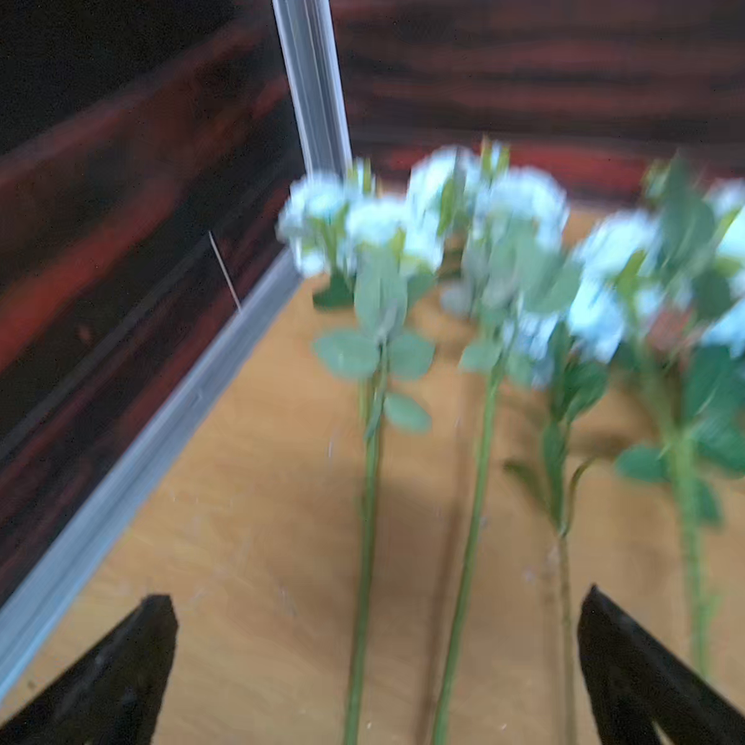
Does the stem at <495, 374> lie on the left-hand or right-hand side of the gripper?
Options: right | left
right
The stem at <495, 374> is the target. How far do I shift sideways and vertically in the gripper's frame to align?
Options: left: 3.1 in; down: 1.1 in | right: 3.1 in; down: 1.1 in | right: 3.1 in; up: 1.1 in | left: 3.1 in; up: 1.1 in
right: 3.1 in; down: 1.1 in
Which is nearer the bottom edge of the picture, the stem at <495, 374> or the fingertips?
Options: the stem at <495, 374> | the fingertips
the fingertips
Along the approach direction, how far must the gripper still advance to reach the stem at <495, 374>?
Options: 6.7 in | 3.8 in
6.7 in
